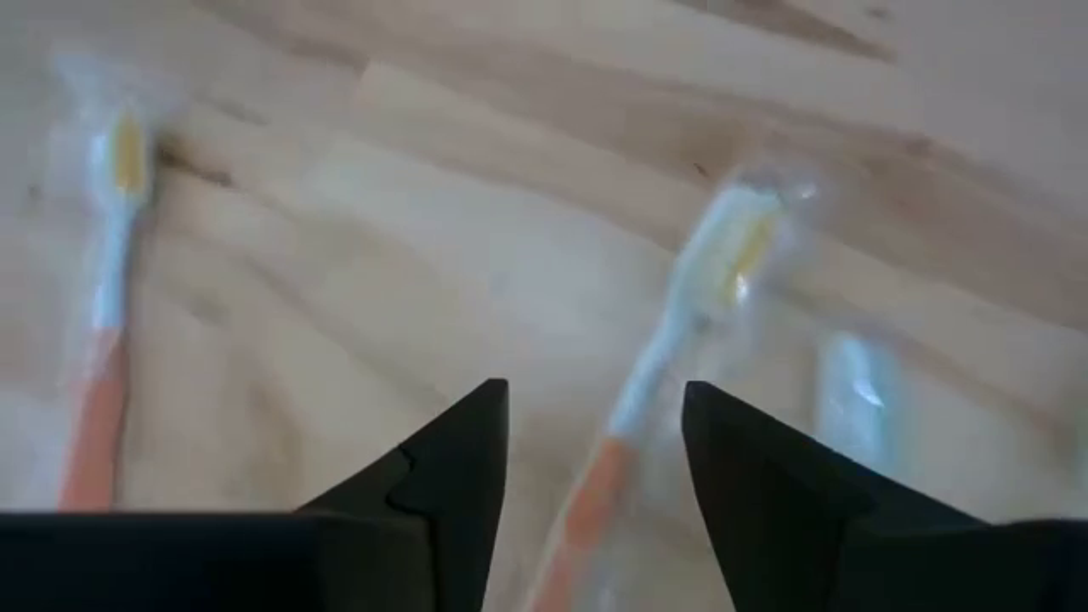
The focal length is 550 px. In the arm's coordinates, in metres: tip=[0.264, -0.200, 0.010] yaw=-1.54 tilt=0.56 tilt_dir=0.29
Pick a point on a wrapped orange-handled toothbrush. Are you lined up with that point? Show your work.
Wrapped orange-handled toothbrush: at (680, 323)
Going straight down, the gripper lands at: (603, 403)
Error right in the picture ~ 0.019 m
Error up in the picture ~ 0.018 m
Picture right, in the arm's axes = (cos(yaw), sin(yaw)) = (cos(-1.54), sin(-1.54)) = (0.031, -1.000)
Picture up, in the arm's axes = (-sin(yaw), cos(yaw)) = (1.000, 0.031)
Move = error right * picture right + error up * picture up = 0.019 * (0.031, -1.000) + 0.018 * (1.000, 0.031) = (0.019, -0.018) m
New position = tip + move = (0.264, -0.200) + (0.019, -0.018) = (0.283, -0.218) m
Length of the move = sqrt(0.019**2 + (-0.018)**2) = 0.026 m
Lined up (within 0.02 m)? 0.026 >= 0.02, so no
